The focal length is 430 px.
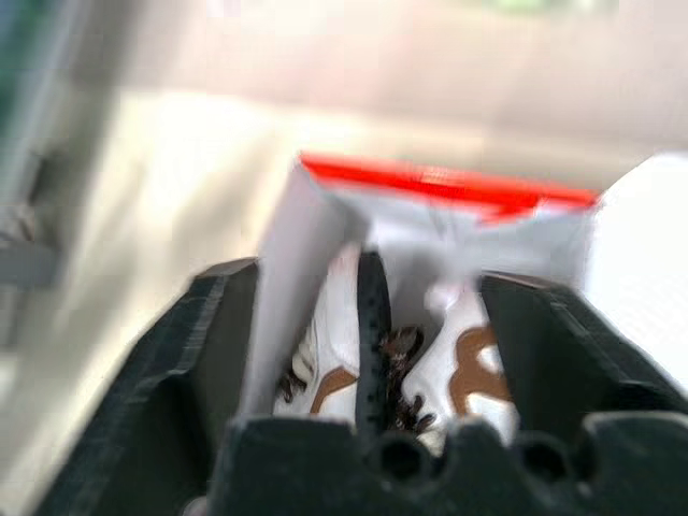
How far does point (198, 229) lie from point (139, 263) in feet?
0.221

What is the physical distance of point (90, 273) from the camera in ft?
1.293

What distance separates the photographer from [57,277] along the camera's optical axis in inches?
15.08

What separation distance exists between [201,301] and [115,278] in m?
0.356

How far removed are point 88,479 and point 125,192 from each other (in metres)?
0.399

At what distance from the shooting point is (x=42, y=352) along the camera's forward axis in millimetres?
391

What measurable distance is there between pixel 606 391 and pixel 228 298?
62 mm

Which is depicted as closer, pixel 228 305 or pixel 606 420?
pixel 606 420

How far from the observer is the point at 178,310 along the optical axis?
70mm

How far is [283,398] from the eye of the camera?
236 mm

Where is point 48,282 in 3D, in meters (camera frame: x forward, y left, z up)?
(0.375, 0.261, -0.025)

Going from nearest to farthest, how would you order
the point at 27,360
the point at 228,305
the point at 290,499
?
the point at 290,499 → the point at 228,305 → the point at 27,360

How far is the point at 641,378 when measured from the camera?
61mm

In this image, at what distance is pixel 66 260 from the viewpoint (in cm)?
38.9

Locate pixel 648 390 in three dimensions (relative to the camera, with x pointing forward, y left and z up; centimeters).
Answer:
(6.0, -4.4, -2.0)

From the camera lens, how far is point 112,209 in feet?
1.319

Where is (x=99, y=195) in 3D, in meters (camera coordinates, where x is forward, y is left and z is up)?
(0.412, 0.236, 0.058)

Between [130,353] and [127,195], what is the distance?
0.383 metres

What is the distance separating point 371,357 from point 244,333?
125mm

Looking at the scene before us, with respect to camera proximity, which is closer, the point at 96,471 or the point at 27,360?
the point at 96,471

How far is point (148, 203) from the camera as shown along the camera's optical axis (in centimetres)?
38.6

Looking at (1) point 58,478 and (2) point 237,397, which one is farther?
(2) point 237,397

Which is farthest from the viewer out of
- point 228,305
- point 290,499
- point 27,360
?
point 27,360
